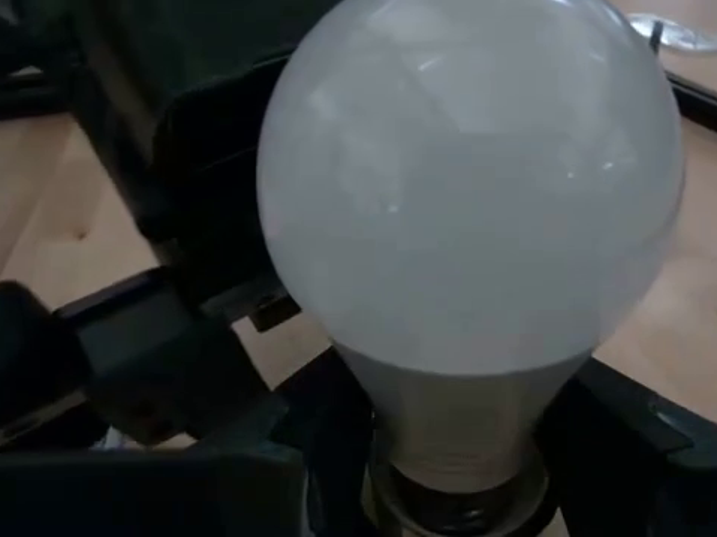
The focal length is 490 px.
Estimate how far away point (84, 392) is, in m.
0.09
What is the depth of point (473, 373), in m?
0.06
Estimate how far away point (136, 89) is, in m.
0.08
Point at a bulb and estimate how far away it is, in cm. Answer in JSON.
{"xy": [470, 163], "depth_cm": 5.4}
